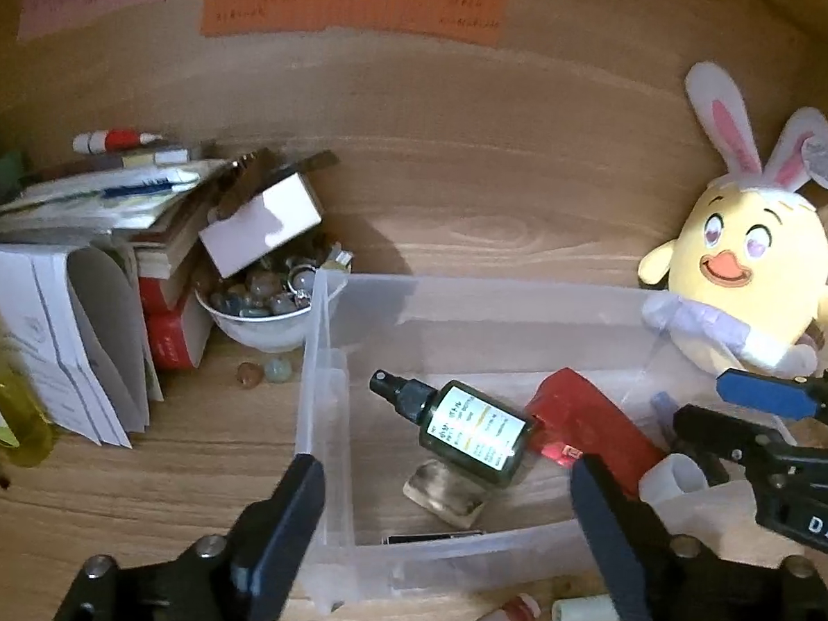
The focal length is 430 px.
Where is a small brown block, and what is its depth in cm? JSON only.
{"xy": [446, 493], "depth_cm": 20.7}
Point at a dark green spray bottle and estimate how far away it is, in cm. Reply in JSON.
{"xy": [474, 434], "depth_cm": 20.2}
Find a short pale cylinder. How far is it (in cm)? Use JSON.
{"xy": [585, 611], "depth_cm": 16.9}
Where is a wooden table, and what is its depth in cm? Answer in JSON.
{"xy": [519, 180], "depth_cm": 32.1}
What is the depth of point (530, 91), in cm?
27.2
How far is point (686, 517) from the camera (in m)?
0.17
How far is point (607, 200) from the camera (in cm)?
34.4
